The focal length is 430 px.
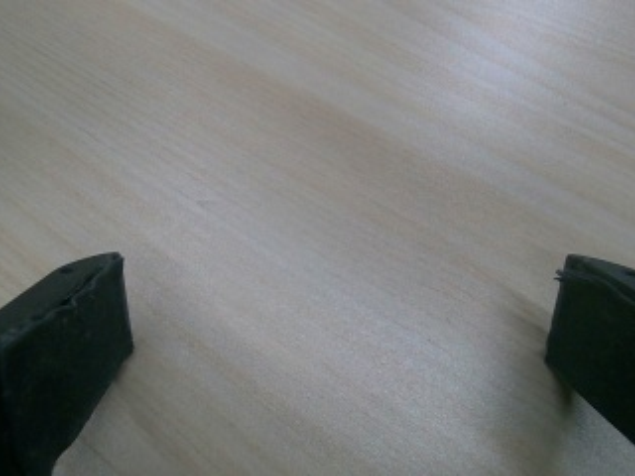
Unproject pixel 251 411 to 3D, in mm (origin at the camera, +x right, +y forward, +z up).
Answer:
(-14, 91, -37)

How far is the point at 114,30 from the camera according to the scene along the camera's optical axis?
14.2 cm

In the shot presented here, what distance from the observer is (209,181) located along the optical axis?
11.6cm

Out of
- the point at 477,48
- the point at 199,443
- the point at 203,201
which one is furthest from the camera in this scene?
the point at 477,48

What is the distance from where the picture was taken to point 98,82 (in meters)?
0.131

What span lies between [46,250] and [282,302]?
6.1cm

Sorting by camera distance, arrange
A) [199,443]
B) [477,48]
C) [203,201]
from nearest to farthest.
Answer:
[199,443] → [203,201] → [477,48]

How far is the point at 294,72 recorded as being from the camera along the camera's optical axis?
0.136 meters

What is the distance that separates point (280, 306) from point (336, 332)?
0.014 metres

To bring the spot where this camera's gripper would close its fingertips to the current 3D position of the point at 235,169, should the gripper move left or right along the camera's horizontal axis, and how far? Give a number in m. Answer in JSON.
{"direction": "left", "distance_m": 0.026}

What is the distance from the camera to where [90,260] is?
77 millimetres

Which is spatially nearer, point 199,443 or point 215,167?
point 199,443

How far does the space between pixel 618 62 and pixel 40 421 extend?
18.1cm

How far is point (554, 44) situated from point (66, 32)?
0.164 metres

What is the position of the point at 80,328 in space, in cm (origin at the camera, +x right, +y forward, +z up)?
(-3.8, 6.7, -1.4)

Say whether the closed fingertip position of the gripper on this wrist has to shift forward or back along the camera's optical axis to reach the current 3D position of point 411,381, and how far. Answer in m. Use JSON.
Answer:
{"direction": "back", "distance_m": 0.017}

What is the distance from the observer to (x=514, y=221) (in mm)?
115

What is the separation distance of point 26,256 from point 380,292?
88mm

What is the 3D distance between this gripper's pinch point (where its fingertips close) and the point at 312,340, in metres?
0.023

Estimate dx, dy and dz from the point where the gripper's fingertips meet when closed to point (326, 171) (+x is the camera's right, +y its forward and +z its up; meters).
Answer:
(-0.001, 0.007, 0.025)

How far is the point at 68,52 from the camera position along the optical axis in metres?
0.137

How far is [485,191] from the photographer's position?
0.118 m

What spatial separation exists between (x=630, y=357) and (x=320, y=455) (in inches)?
2.25

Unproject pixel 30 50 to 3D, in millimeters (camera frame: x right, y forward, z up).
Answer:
(-95, 137, 62)

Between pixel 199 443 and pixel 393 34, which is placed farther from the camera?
pixel 393 34

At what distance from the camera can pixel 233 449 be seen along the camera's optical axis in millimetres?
87
